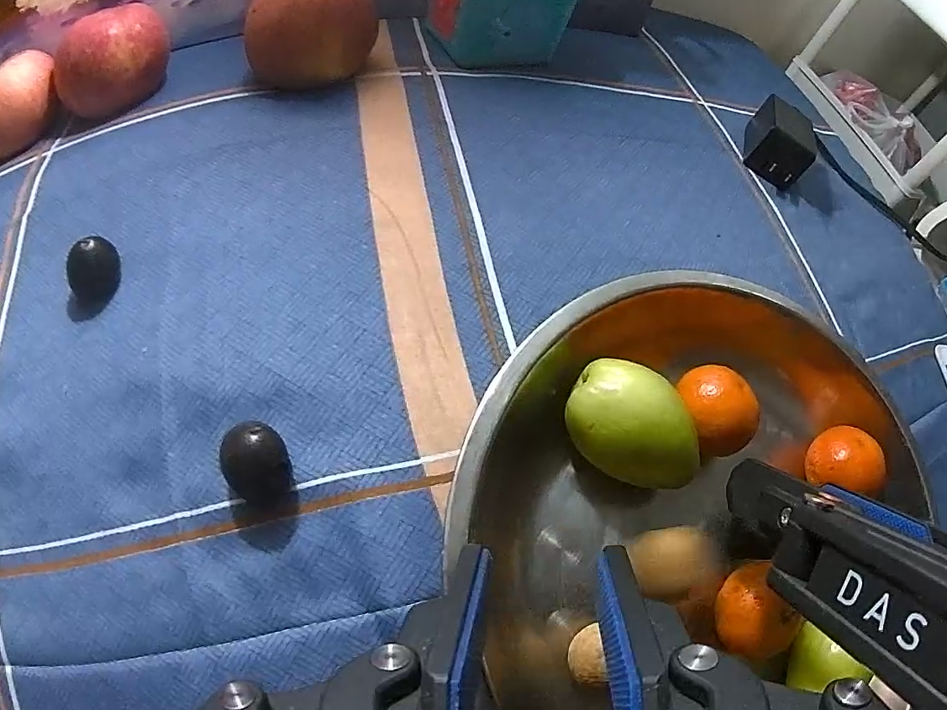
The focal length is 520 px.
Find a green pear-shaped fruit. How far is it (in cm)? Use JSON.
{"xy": [628, 421], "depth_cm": 16.4}
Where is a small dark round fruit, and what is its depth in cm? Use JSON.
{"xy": [255, 460], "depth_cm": 13.8}
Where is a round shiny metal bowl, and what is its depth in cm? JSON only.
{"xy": [526, 497], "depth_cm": 17.3}
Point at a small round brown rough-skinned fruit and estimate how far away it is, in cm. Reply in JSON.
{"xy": [586, 664], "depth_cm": 14.7}
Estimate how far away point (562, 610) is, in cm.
16.9
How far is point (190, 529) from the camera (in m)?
0.141
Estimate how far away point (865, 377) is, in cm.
21.1
